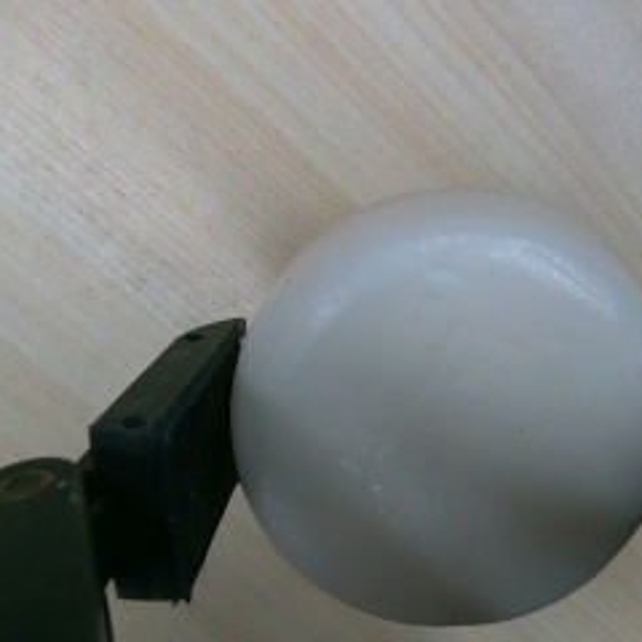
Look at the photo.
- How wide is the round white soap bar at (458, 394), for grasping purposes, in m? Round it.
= 0.06
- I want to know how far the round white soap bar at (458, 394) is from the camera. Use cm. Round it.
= 8
